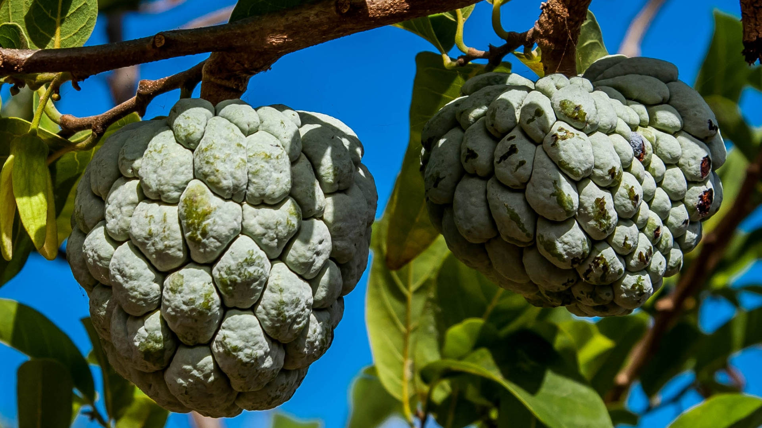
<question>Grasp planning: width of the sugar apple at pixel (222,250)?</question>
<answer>7.4cm</answer>
